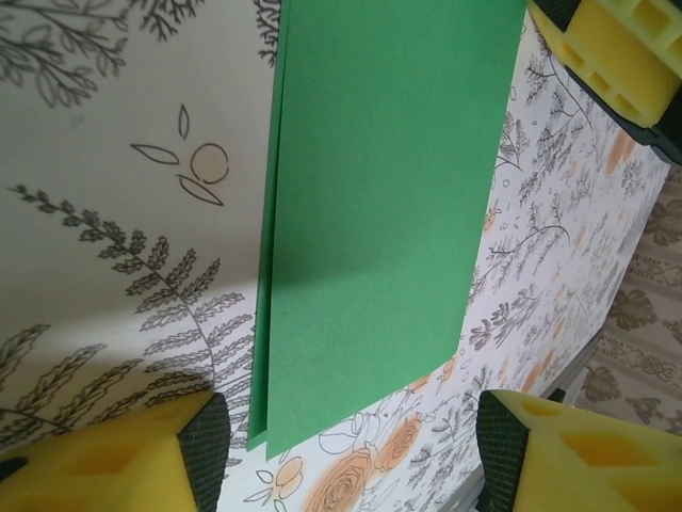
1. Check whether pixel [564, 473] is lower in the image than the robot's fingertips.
yes
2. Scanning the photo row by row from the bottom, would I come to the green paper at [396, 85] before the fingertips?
no
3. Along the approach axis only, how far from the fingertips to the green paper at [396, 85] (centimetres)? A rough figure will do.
4 cm
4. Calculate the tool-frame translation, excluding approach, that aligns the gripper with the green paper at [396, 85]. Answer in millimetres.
11 mm right, then 65 mm up
